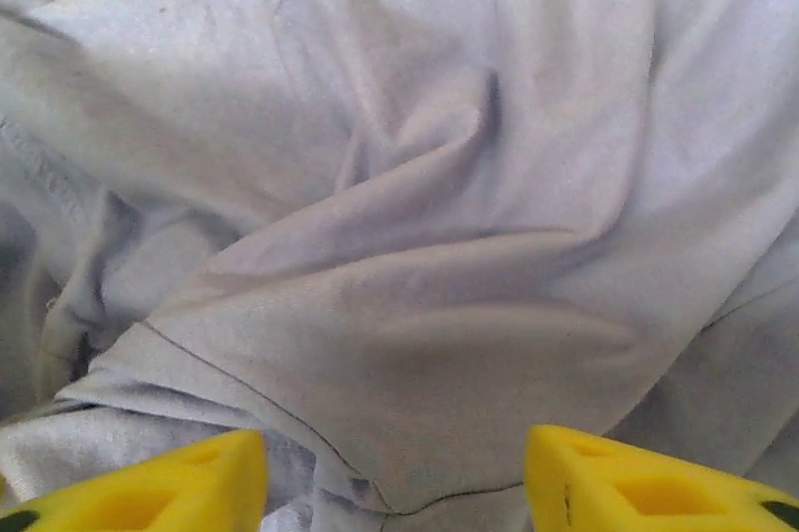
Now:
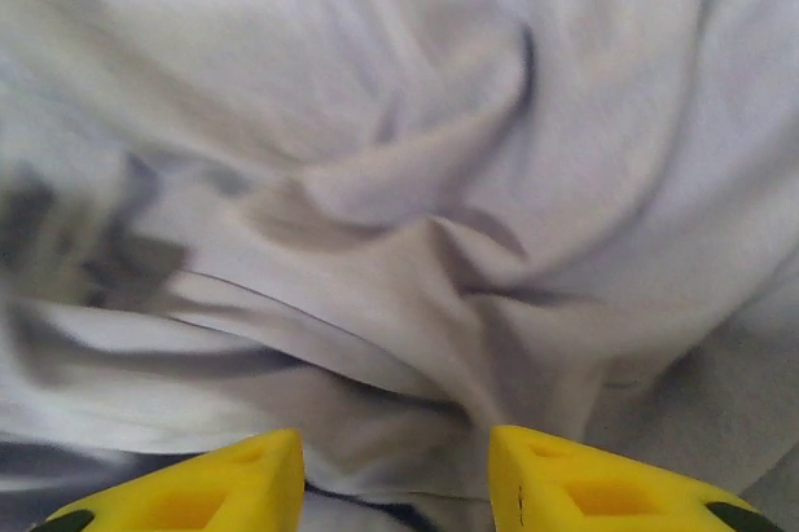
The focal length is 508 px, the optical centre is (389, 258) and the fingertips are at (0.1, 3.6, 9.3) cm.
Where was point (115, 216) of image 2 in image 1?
[97, 255]
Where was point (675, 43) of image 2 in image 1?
[629, 90]
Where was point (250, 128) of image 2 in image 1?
[230, 170]
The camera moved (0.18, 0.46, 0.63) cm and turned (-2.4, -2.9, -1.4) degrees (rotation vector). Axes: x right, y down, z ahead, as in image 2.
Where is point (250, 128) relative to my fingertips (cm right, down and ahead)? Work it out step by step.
Match in image 1: (230, 170)
Lens distortion: small
Without the rotation = (230, 170) rotated by (2.4, 2.9, 1.4) degrees = (259, 146)
Shift in y = 146 - 128 = 18 px
Pixels from centre = 146 - 258 = -112 px
Depth = (focal length * move down - pixels from centre * move ahead) / shift = (508 * 0.46 - (-112) * 0.63) / 18 = (233.68 - (-70.56)) / 18 = 304.24 / 18 = 16.9 cm
Right of the camera = (x - centre x) * depth / focal length = (250 - 389) * 16.9 / 508 = -4.6 cm
Down from the camera = (y - centre y) * depth / focal length = (128 - 258) * 16.9 / 508 = -4.3 cm
Offset = (right, down, depth) - fingertips = (-4.6, -4.3, 16.9) - (0.1, 3.6, 9.3) = (-4.7, -7.9, 7.6) cm
Would the fingertips close on that exact spot? no
